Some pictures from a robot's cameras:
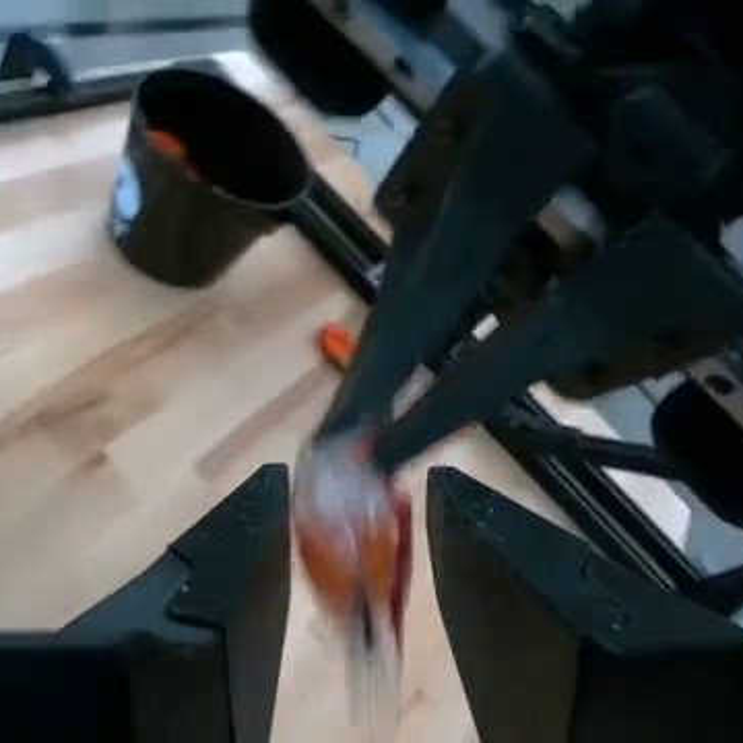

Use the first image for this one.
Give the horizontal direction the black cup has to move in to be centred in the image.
Right.
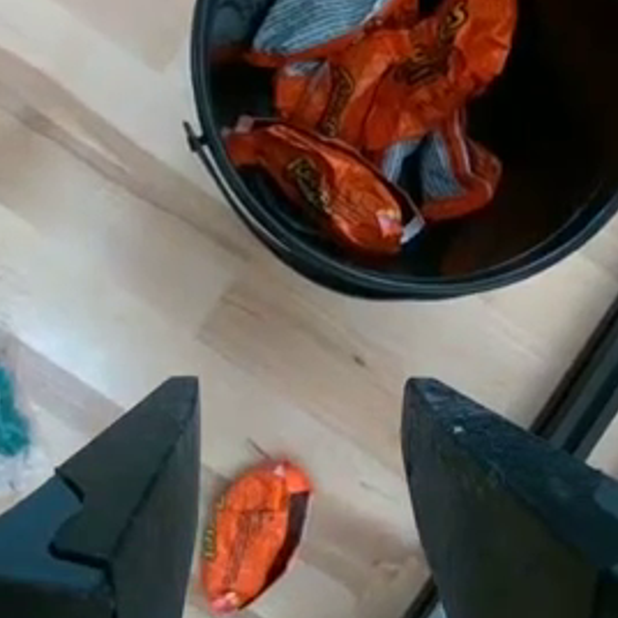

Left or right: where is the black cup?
Right.
